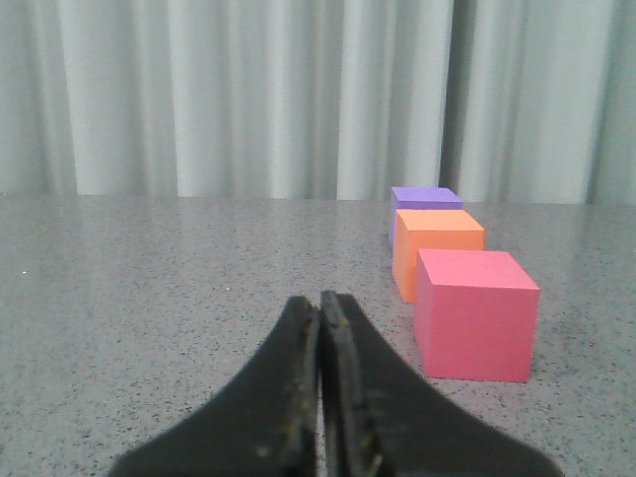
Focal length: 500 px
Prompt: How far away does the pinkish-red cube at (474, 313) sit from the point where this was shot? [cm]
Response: Somewhere near 28.7 centimeters.

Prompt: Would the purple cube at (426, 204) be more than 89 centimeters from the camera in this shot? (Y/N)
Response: N

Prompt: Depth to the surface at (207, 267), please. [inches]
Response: Somewhere near 18.2 inches.

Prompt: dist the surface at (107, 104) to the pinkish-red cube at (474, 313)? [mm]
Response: About 598 millimeters, straight-line.

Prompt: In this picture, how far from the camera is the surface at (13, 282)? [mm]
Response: Somewhere near 425 millimeters.

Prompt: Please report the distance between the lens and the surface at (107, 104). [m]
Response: It's about 0.687 meters away.

